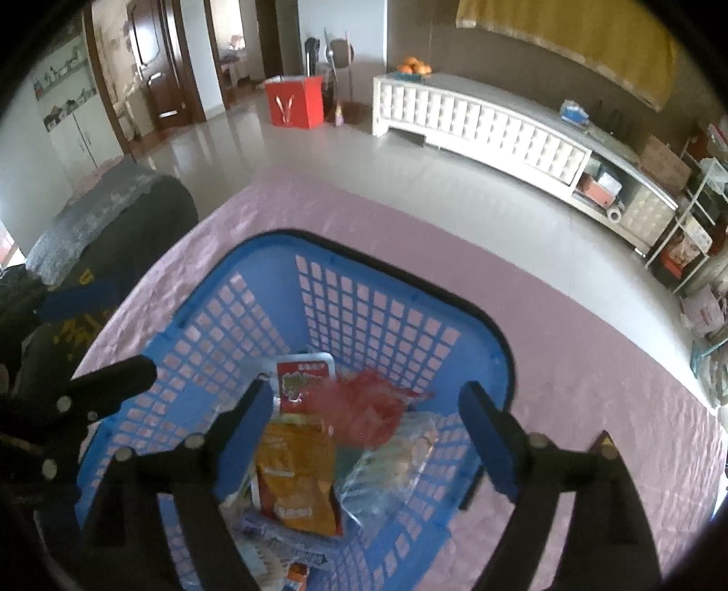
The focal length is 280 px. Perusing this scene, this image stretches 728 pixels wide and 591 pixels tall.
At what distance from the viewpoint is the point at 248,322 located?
19.1 cm

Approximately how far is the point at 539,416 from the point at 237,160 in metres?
1.76

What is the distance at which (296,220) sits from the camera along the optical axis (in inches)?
13.97

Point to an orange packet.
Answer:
(296, 478)

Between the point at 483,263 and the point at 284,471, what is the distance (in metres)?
0.30

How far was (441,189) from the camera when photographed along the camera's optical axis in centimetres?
111.6

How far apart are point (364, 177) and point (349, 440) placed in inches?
48.00

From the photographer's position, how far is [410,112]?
1175mm

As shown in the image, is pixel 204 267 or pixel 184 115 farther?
pixel 184 115

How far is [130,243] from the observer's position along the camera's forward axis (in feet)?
1.44

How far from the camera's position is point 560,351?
0.820 ft

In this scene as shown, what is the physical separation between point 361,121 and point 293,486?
1933 millimetres

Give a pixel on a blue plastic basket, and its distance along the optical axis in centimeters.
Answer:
[387,296], 15.3 centimeters

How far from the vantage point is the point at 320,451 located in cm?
15.4

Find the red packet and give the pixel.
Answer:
(369, 405)

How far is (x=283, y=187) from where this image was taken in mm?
398

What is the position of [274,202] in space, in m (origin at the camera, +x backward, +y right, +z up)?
(-0.379, -0.136, 0.159)

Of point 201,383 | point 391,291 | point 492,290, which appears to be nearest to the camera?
point 391,291

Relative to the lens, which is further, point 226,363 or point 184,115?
point 184,115

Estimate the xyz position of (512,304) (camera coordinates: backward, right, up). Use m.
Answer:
(-0.282, 0.166, 0.005)
